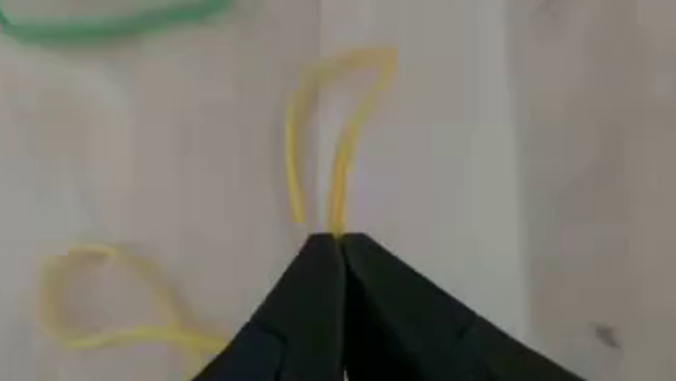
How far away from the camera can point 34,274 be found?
0.15 m

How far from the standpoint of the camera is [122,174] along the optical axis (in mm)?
156

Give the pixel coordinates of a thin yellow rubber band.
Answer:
(316, 132)

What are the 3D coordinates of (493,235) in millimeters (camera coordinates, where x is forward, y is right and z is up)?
(151, 33, -10)

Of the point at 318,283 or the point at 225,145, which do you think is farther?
the point at 225,145

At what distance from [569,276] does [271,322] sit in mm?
93

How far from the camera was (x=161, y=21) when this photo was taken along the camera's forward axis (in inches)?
6.44

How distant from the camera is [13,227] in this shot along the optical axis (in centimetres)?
15.4

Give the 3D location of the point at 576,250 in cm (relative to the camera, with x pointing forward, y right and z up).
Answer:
(15.0, 5.1, -1.3)

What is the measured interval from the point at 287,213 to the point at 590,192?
67 millimetres

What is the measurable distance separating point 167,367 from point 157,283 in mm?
19

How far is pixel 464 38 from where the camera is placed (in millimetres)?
161

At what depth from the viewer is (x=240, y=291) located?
15.0cm

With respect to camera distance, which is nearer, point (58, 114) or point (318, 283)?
point (318, 283)

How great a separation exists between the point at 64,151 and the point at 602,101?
127mm

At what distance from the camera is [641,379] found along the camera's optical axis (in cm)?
14.5

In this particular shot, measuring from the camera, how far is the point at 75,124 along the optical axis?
0.522 ft
